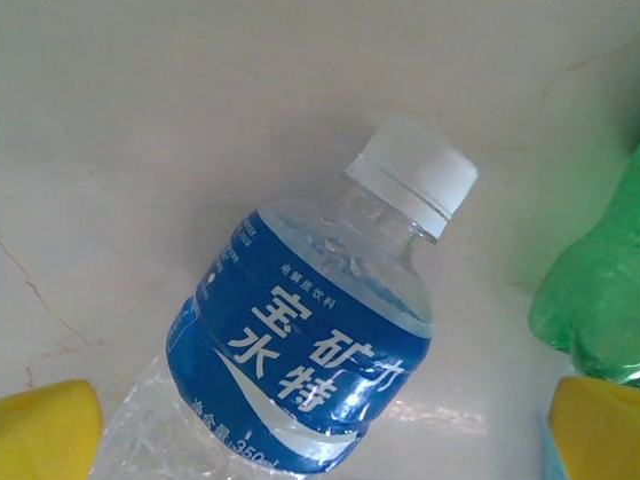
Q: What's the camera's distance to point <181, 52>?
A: The depth is 5.8 in.
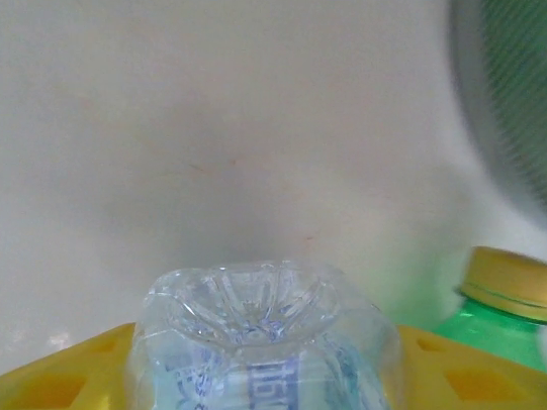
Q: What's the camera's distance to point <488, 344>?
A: The depth is 5.4 in.
